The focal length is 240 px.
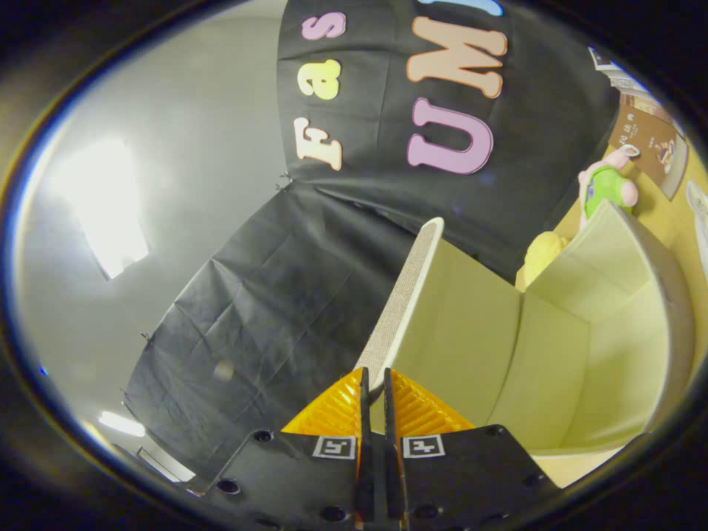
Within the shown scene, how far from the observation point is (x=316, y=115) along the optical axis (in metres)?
0.92

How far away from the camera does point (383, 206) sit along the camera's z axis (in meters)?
1.13

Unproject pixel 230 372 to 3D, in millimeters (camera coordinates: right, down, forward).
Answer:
(-472, 444, 731)

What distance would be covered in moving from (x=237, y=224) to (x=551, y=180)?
62.92 inches

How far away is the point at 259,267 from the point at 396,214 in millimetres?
675

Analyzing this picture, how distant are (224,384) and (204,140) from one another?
1.35 metres

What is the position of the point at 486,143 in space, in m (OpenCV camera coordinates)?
(0.426, -0.479, 0.623)

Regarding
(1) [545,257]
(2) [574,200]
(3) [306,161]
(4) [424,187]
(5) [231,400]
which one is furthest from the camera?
(3) [306,161]

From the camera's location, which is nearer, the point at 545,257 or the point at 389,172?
the point at 545,257

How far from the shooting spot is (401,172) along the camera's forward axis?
0.94m

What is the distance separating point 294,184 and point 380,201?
563mm

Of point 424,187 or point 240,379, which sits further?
point 424,187

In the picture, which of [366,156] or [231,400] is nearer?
[231,400]

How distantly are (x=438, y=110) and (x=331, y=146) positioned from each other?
558 millimetres

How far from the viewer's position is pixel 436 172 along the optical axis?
0.83 meters

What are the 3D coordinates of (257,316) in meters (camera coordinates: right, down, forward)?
(-0.375, 0.217, 0.864)

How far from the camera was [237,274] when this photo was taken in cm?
97.0

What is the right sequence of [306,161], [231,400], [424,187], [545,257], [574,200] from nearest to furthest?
[545,257] < [574,200] < [231,400] < [424,187] < [306,161]

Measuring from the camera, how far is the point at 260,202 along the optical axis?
1.40m

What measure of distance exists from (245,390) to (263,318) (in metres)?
0.33

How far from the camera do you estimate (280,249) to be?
1.04 metres

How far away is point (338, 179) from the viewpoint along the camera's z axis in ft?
3.86

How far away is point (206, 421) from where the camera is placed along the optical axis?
60.5cm
